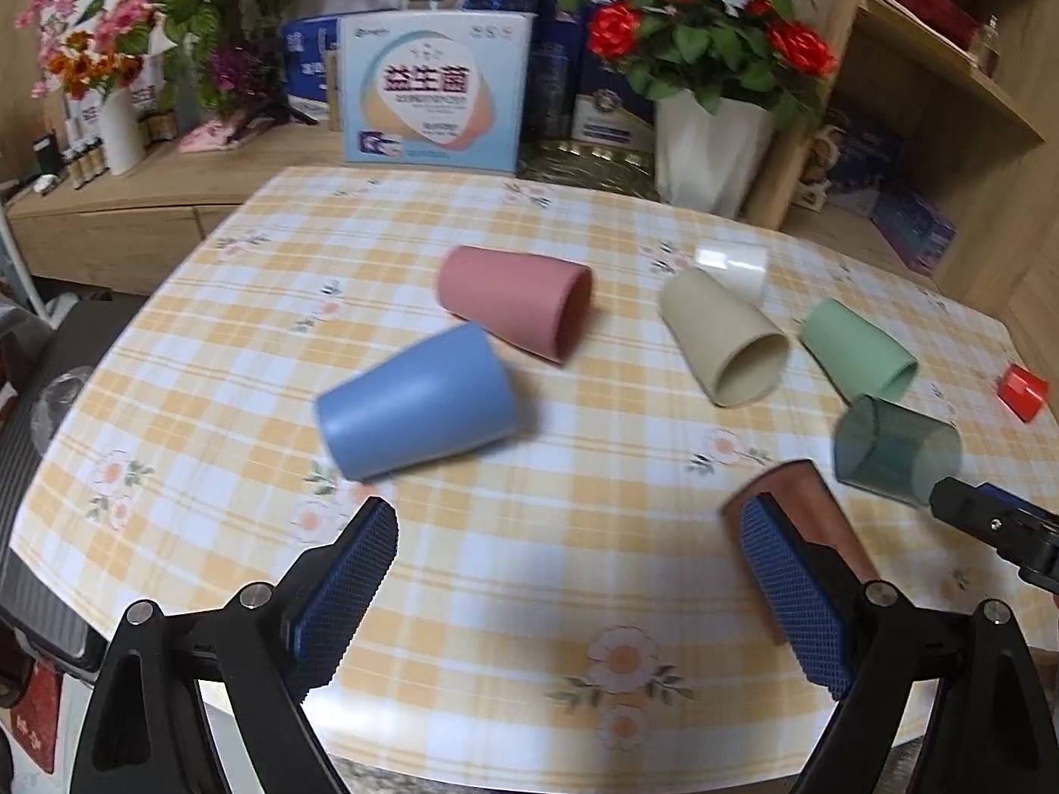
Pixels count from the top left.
depth of the green cup seen at (858,355)
A rough figure will do. Use a full sentence. -> From the lens, the green cup seen at (858,355) is about 13 inches away.
Estimate the actual length of the pink cup seen at (534,300). A rough figure will do. Use a full sentence. -> From one end to the other, the pink cup seen at (534,300) is roughly 5 inches.
Please, the length of the beige cup seen at (711,345)? A rough figure will do. Use a full sentence. -> Measured end to end, the beige cup seen at (711,345) is approximately 5 inches.
Depth reading at the blue cup seen at (441,396)? A rough figure will do. Use a full sentence. -> Seen from the camera, the blue cup seen at (441,396) lies at a depth of 9 inches.
How far does the blue cup seen at (441,396) sit from the beige cup seen at (711,345)? A rough figure will do. Use a full sentence. -> Between the beige cup seen at (711,345) and the blue cup seen at (441,396), the distance is 7 inches.
Which is farther from the spot the photo was taken from, the pink cup seen at (534,300) or the white cup seen at (741,266)? Use a full sentence. -> Seen from the camera, of the pink cup seen at (534,300) and the white cup seen at (741,266) the further one is the white cup.
